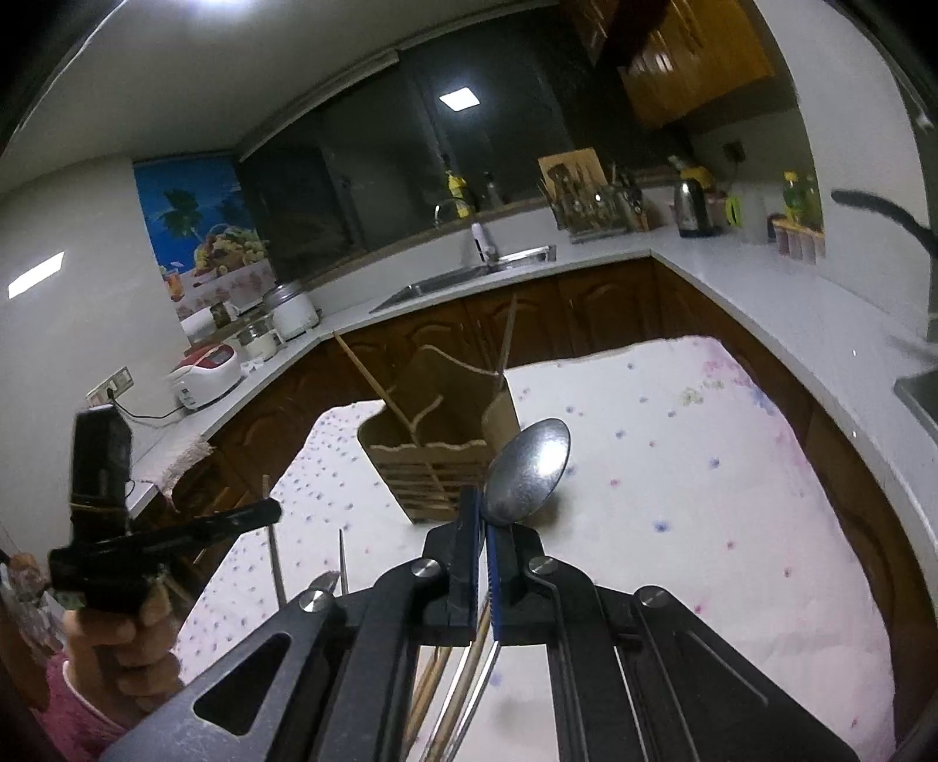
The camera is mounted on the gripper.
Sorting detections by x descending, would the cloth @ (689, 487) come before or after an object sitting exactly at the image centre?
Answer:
Before
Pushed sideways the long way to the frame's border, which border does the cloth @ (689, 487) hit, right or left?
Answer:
Left
